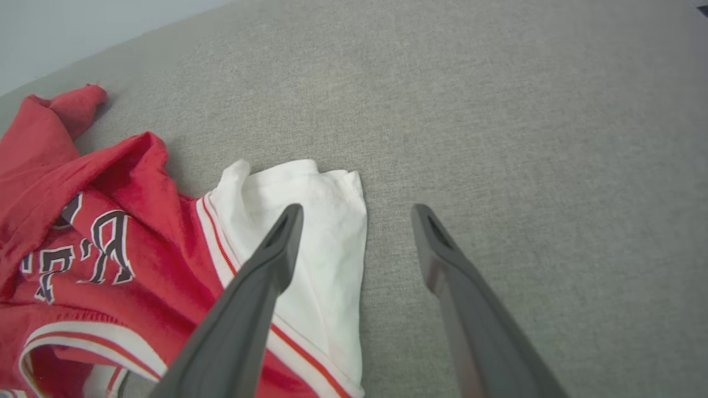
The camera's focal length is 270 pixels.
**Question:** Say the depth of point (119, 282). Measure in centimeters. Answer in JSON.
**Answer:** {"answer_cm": 16}

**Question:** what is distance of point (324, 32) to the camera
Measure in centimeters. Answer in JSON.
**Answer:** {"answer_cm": 25}

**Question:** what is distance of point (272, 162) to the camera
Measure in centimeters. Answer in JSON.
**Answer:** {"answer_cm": 20}

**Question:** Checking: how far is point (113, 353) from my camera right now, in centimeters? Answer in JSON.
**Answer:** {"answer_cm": 14}

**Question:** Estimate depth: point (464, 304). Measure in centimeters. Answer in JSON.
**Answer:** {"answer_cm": 7}

